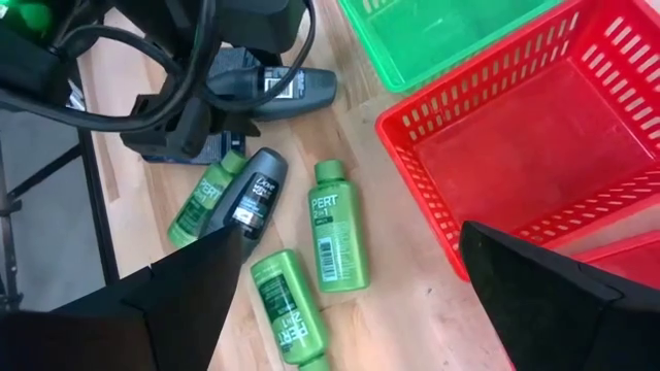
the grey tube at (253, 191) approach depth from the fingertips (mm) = 151
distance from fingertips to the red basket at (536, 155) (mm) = 182
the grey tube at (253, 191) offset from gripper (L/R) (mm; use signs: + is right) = -70
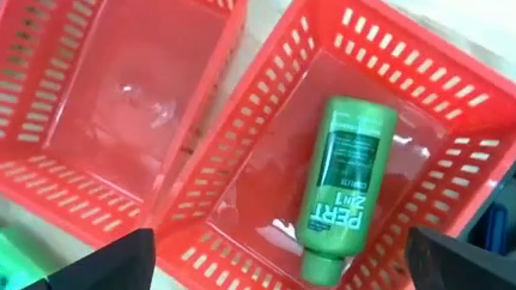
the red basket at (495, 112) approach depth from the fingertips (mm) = 78
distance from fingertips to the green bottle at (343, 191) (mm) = 95
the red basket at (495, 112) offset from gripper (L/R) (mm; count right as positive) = 97
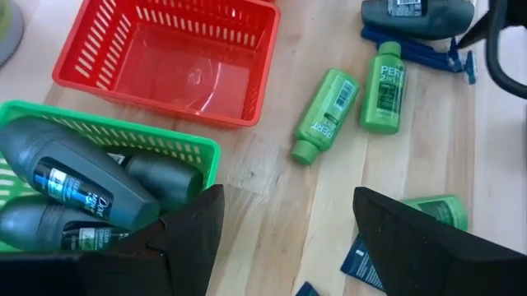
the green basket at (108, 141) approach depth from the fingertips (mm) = 105
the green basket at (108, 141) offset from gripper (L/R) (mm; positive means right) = -136
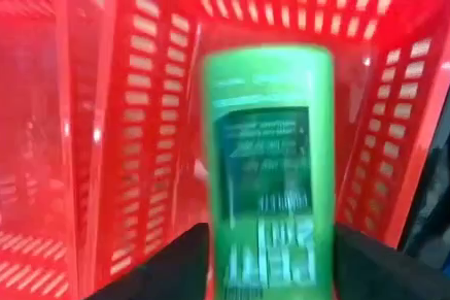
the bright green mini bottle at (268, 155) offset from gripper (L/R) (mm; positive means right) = -4
